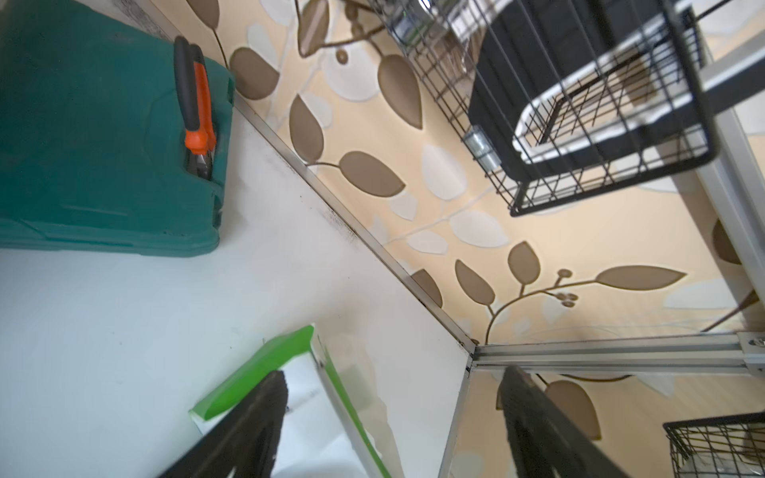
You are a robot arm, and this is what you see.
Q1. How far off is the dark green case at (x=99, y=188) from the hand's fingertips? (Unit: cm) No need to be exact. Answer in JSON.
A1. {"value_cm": 33}

